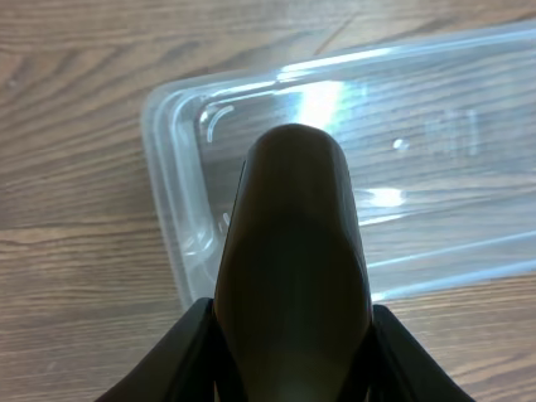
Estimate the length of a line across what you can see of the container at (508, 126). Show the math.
Actual size ~ 19.6 cm
Edges: (413, 43), (453, 285)
Size in the image = sqrt((453 - 413)**2 + (285 - 43)**2) = 245 px
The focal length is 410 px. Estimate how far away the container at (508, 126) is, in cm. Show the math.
Depth = focal length * actual size / size in the image = 410 * 19.6 / 245 = 32.8 cm
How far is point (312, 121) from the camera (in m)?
0.304
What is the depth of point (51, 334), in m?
0.316
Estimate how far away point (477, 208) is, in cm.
32.7
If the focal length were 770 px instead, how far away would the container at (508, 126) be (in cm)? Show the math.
Depth = focal length * actual size / size in the image = 770 * 19.6 / 245 = 61.6 cm
